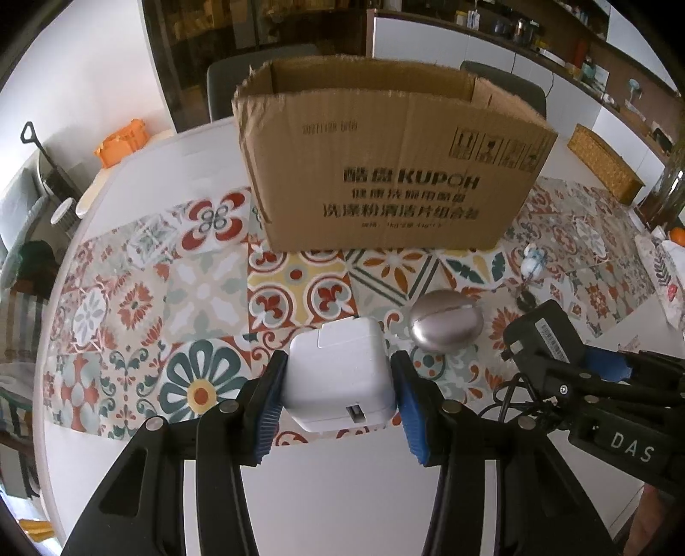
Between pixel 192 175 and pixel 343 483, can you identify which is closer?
pixel 343 483

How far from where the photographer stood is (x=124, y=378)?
179 millimetres

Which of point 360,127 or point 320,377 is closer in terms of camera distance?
point 320,377

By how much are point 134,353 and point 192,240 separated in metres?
0.14

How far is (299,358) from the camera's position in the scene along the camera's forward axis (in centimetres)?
10.3

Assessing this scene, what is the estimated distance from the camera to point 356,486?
148 mm

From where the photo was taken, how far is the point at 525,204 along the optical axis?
296 mm

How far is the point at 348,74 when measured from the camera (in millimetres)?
202

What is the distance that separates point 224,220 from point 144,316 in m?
0.14

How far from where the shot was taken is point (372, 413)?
3.67 inches

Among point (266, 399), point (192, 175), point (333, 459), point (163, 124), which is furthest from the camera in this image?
point (163, 124)

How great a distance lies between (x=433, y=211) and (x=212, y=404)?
23.6cm

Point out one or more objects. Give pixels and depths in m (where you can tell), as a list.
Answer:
- open cardboard box (385, 180): 0.172 m
- white power adapter (338, 379): 0.094 m
- wicker basket (604, 167)
- tiled cloth (206, 300): 0.223 m

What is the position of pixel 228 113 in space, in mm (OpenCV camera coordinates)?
(-349, -555, 634)

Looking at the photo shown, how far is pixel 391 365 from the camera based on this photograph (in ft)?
0.34

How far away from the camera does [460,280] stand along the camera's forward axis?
0.765 ft

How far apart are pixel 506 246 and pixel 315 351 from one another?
0.26 m

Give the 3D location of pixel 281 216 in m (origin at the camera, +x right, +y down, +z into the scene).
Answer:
(-0.046, -0.059, 0.199)
